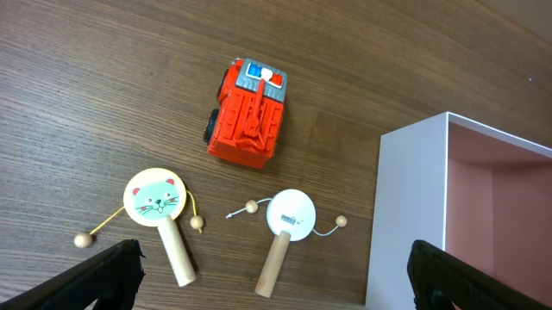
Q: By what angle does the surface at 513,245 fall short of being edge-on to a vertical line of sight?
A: 1 degree
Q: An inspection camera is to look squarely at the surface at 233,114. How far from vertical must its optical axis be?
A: 7 degrees
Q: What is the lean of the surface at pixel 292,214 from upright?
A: 86 degrees
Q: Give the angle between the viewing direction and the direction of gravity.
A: 21 degrees
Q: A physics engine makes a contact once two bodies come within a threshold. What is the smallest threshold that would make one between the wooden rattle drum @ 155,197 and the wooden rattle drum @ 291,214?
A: 5 cm
